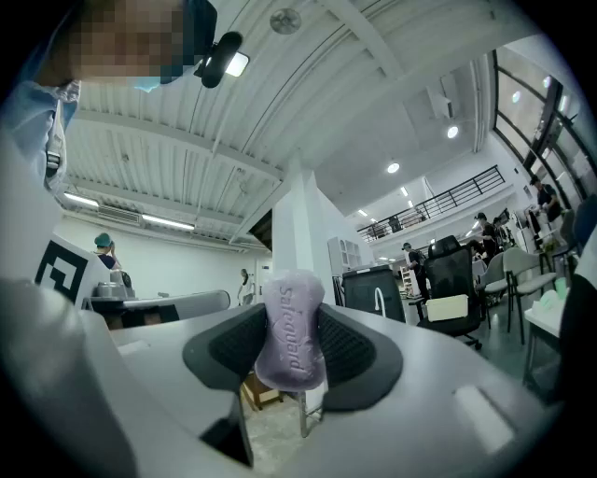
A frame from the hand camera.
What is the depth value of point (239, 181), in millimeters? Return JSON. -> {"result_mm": 2074}
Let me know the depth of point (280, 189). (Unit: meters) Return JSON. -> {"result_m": 1.992}
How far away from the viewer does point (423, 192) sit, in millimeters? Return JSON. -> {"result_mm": 4435}
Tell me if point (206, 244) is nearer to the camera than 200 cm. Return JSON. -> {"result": false}
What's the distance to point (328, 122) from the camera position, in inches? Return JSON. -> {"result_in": 50.6}
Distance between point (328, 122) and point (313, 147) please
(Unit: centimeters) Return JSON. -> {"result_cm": 33.2}
